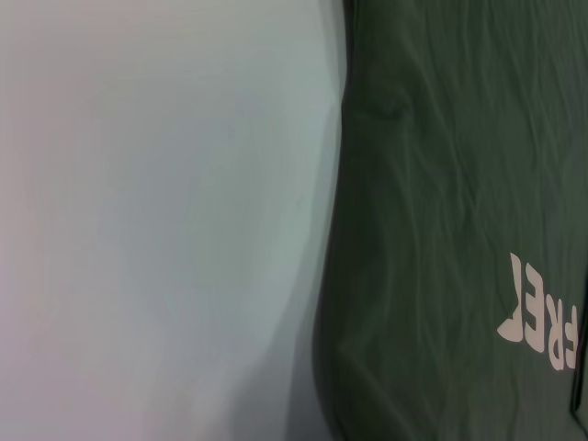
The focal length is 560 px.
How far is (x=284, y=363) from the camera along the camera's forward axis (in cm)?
18.2

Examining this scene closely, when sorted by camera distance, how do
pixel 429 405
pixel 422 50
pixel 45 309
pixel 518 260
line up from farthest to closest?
pixel 518 260 → pixel 422 50 → pixel 429 405 → pixel 45 309

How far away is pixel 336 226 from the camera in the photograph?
21.1 cm

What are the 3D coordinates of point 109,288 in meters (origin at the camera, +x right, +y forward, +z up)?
(-0.044, 0.139, -0.016)

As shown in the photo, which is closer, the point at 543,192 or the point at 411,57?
the point at 411,57

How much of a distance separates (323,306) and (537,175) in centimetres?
25.7

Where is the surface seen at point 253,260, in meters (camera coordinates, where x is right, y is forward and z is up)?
(-0.011, 0.177, -0.012)

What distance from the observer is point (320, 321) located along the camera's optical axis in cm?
19.8

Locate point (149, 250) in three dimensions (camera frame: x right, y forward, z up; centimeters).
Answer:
(-3.7, 14.9, -0.7)

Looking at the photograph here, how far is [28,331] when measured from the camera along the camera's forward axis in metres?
0.123

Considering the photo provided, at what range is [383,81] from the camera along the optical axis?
23.2 cm

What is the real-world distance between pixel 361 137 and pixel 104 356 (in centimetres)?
13.3

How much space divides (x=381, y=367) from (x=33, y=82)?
0.469 ft

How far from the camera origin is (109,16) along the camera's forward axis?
14.8 centimetres

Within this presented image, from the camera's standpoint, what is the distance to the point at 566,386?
386mm

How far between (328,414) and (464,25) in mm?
241

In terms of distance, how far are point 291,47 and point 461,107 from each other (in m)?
0.137

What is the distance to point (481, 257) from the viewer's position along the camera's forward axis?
11.81 inches

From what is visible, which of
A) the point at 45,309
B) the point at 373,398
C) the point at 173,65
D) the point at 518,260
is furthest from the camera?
the point at 518,260

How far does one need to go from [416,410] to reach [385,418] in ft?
0.101

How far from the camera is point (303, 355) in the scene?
19.0 cm
